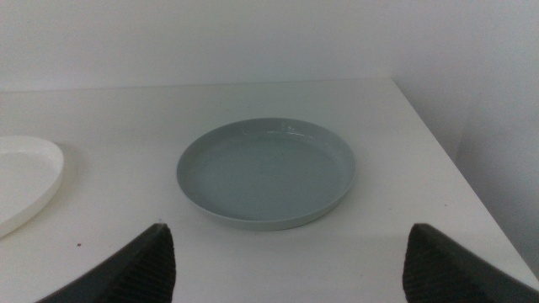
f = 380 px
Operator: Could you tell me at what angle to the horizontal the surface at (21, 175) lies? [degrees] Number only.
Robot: 2
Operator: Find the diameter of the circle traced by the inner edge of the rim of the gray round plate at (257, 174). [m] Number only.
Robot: 0.170
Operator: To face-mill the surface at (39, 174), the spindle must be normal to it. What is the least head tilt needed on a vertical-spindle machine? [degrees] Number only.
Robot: 0
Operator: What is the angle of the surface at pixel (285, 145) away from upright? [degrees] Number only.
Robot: 88
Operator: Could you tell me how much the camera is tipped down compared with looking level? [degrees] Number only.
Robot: 33
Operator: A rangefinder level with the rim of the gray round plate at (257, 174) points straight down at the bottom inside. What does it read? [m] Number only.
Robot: 0.016
